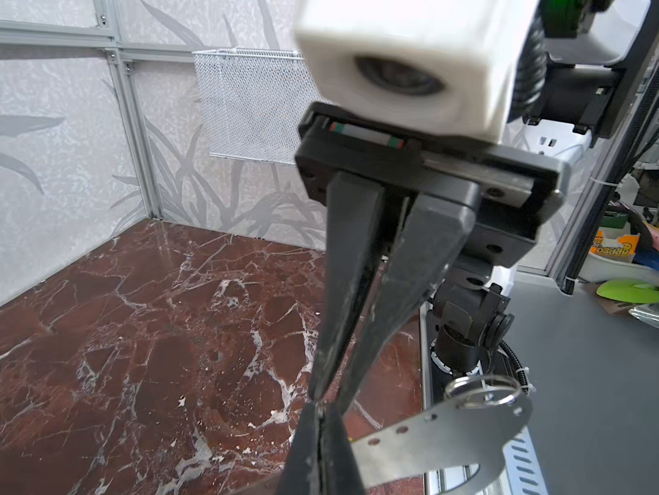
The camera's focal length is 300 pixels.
Input: Estimate how far from the lens point (x=647, y=325) is. Use centimetres. Reply in plain English.
Output: 57.4 centimetres or so.
Input: From the camera, how far is point (x=178, y=271), in centimetres? Reply in plain English.
Output: Roughly 62.5 centimetres from the viewpoint.
Input: Work out how far point (x=345, y=313) is from point (x=46, y=427). Use centimetres. Reply in plain English.
Output: About 46.3 centimetres.
Input: Which one is deeper in the image, point (x=135, y=82) or point (x=345, y=313)? Reply in plain English.
Output: Point (x=135, y=82) sits farther back.
Input: which is nearer, point (x=46, y=427) or point (x=584, y=279)
Reply in plain English.
Output: Closer: point (x=46, y=427)
